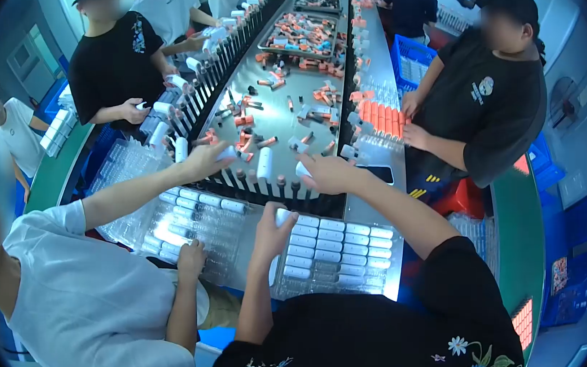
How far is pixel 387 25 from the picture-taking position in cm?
160.3

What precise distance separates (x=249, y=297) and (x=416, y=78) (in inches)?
57.98

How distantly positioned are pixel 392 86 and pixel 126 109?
1.20m

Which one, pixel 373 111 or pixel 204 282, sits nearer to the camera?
pixel 204 282

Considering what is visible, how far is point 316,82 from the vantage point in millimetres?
972

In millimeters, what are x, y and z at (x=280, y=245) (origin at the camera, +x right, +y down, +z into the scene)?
(-27, 133, 461)

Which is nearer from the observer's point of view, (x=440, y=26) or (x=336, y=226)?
(x=336, y=226)

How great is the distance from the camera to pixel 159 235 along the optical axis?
674 mm

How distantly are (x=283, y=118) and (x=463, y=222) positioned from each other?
3.391 feet

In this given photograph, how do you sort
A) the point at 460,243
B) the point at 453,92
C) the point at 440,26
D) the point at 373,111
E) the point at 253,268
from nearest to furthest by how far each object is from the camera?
the point at 460,243, the point at 253,268, the point at 453,92, the point at 373,111, the point at 440,26

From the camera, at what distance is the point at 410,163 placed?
890mm

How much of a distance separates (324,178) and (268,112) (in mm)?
566

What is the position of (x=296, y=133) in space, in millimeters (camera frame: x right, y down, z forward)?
(11, -191, 831)

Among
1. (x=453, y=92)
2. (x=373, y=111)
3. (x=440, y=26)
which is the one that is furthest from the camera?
(x=440, y=26)

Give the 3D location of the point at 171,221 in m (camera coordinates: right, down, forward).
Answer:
(-0.413, 0.128, 0.662)

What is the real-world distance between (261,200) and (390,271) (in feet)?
1.58

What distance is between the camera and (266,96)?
93.2cm

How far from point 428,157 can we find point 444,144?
11.9 cm

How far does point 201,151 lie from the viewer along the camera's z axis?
477mm

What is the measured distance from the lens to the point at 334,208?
830mm

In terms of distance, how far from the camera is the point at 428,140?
2.298ft

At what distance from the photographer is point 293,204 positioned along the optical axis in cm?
70.3

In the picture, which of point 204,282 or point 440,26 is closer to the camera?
point 204,282
